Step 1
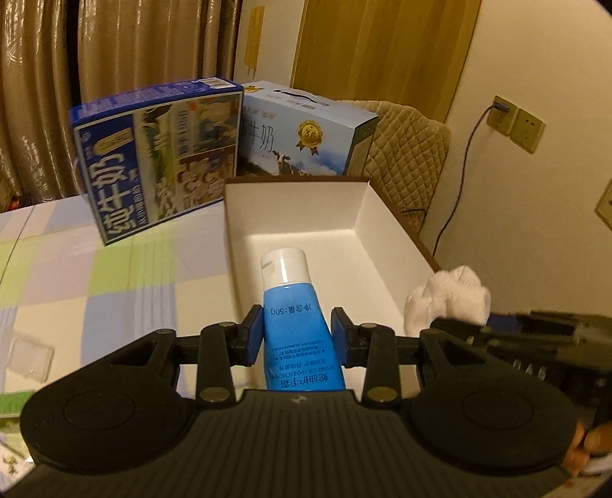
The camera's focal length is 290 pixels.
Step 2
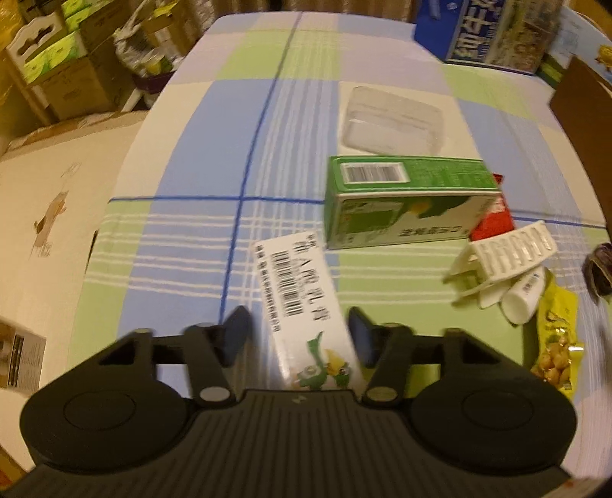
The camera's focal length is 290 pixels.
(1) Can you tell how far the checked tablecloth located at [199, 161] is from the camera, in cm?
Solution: 22.7
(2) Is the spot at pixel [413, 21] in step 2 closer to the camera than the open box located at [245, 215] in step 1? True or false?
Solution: False.
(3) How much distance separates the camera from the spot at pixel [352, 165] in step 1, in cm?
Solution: 47.0
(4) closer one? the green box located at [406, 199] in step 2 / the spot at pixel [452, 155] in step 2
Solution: green box located at [406, 199] in step 2
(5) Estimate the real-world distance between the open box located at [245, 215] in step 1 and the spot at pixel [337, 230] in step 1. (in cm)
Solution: 17.9
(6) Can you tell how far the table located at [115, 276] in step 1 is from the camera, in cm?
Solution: 37.4
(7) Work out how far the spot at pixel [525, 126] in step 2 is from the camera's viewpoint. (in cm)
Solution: 26.9
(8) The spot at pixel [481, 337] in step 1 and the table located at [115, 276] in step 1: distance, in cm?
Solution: 45.9
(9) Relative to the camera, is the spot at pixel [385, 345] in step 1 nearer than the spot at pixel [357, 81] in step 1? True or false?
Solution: True.
